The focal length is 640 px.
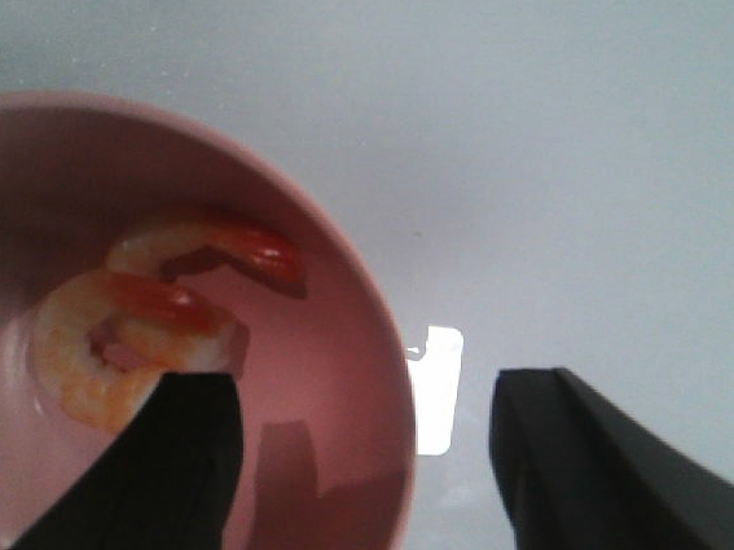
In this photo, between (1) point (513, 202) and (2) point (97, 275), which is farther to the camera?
(1) point (513, 202)

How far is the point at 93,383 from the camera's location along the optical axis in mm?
163

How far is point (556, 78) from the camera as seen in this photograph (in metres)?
0.18

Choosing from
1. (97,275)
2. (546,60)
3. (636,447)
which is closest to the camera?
(636,447)

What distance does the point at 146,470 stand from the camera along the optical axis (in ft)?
0.30

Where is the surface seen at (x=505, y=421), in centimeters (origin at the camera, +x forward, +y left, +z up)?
(10.7, -2.3, -2.4)

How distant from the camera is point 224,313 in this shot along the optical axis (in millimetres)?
167

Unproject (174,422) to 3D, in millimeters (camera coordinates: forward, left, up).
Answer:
(101, 30, -23)

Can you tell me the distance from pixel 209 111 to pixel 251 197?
0.05 metres

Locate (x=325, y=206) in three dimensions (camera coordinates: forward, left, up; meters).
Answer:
(0.179, 0.012, 0.019)

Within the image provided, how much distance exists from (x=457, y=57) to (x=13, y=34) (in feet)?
0.39

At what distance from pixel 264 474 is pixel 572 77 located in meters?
0.14

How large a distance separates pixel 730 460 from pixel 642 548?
155mm

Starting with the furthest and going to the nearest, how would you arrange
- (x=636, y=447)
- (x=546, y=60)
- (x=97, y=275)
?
(x=546, y=60), (x=97, y=275), (x=636, y=447)

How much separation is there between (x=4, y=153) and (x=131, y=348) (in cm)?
5.8

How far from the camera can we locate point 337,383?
0.15 metres

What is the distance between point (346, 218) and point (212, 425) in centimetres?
9.0

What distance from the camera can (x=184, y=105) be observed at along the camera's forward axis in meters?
0.17

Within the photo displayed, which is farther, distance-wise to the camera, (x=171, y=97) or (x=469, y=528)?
(x=469, y=528)

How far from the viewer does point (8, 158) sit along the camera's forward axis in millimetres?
124

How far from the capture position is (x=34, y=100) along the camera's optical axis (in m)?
0.11

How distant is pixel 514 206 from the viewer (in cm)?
18.6
